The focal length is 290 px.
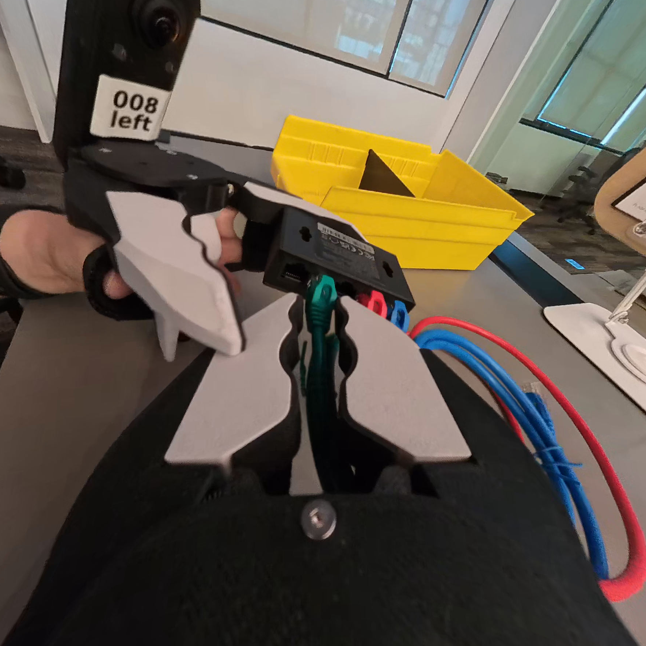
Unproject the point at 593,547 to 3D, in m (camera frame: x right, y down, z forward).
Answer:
(0.137, 0.113, 0.153)

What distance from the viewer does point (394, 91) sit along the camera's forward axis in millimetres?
2594

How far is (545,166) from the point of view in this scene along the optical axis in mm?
3891

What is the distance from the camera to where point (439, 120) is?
2.93 meters

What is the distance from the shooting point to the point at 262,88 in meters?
2.24

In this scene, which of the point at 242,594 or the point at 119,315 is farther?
the point at 119,315

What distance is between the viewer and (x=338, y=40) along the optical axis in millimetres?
2235

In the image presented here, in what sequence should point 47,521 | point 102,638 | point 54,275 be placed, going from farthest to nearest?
point 54,275, point 47,521, point 102,638

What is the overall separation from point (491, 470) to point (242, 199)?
183mm

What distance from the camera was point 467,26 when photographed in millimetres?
2467

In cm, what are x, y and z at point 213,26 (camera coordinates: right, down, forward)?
(-73.5, -199.1, 189.9)

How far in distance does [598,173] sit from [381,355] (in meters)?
5.00

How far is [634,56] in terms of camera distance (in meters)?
3.23

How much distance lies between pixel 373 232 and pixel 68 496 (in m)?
0.32

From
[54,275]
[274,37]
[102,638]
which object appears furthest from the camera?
[274,37]

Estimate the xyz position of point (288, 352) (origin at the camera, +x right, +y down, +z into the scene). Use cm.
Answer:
(-1.2, 0.9, 9.9)

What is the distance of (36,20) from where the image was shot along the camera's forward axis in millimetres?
1624

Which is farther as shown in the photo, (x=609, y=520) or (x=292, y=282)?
(x=609, y=520)

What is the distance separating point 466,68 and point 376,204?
3.50 meters

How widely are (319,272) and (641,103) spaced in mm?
6130

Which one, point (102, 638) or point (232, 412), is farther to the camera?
point (232, 412)

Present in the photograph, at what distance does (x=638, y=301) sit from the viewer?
2.43m
